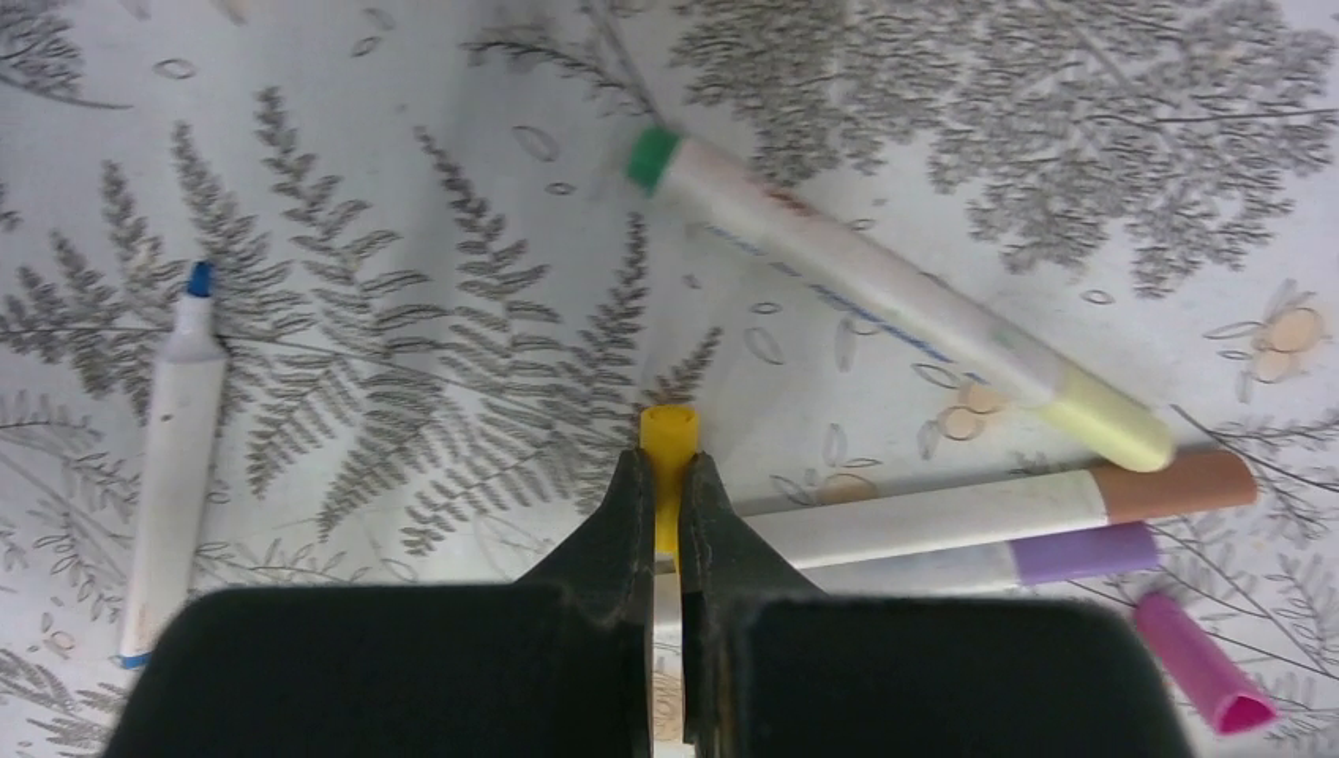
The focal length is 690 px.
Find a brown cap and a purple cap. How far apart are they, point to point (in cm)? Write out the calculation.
Brown cap: pixel (1207, 482), depth ≈ 14.3 cm
Purple cap: pixel (1099, 551), depth ≈ 14.9 cm
Difference across the image ≈ 2.5 cm
Depth difference = 14.9 − 14.3 = 0.6 cm
Distance = √(difference across the image² + depth difference²) = √(2.5² + 0.6²) = 2.6 cm
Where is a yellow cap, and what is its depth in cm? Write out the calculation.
Position in the image: (1113, 425)
Opposite edges: (1094, 449), (1127, 396)
Apparent span = √((1127 − 1094)² + (449 − 396)²) = 62 px
Real span ≈ 1.2 cm
Depth = focal length × real span ÷ apparent span = 690 × 1.2 ÷ 62 = 13.4 cm
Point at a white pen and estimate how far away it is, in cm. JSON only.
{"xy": [193, 359], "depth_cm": 14.0}
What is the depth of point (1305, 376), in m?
0.141
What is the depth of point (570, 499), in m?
0.159
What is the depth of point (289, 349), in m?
0.147
